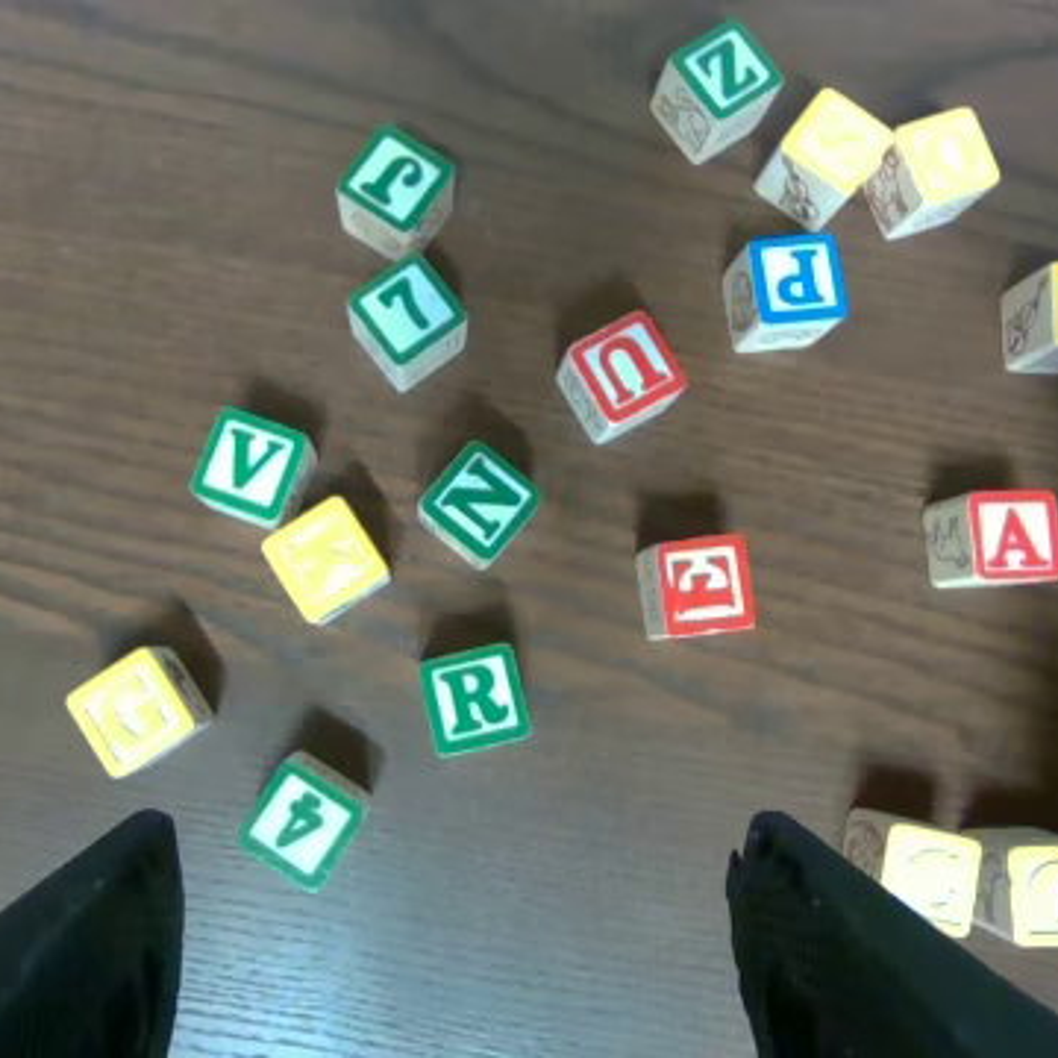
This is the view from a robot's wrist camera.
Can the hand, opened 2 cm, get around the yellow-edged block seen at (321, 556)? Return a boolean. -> False
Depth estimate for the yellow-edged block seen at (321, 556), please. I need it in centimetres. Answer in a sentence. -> I'd estimate 30.0 cm.
